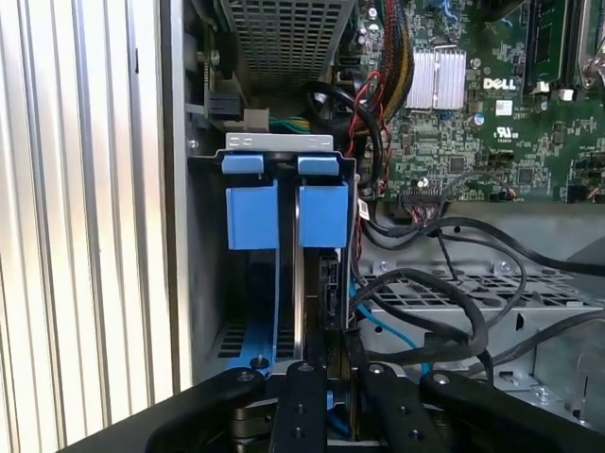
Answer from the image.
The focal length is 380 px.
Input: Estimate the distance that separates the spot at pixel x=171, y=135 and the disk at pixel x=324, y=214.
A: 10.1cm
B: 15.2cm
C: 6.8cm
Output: C
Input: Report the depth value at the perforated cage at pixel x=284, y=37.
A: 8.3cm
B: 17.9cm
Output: B
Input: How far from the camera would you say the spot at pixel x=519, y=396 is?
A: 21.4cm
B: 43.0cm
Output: A
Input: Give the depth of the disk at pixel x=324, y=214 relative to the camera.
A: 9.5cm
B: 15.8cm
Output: B
